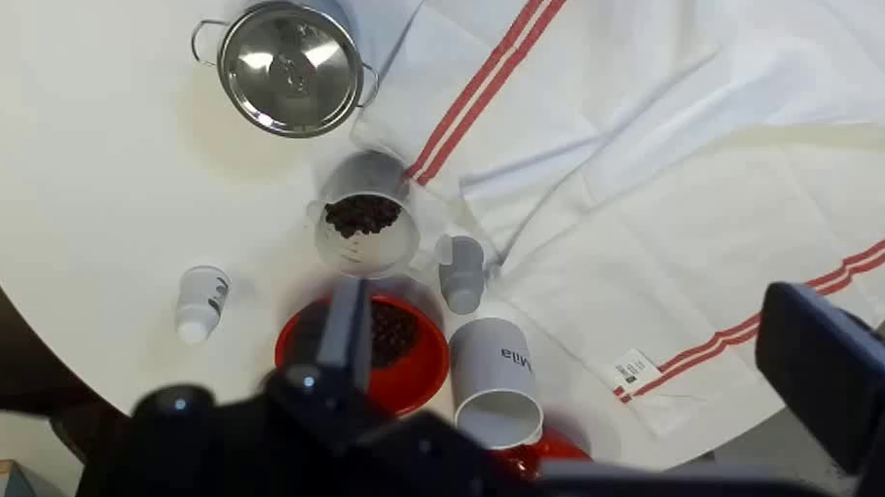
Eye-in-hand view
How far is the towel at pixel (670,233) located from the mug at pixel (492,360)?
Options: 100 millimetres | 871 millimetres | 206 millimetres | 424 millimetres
206 millimetres
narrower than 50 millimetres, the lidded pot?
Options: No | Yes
No
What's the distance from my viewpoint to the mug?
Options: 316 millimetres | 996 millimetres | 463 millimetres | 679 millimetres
679 millimetres
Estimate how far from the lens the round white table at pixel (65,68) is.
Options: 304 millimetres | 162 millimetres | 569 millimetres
569 millimetres
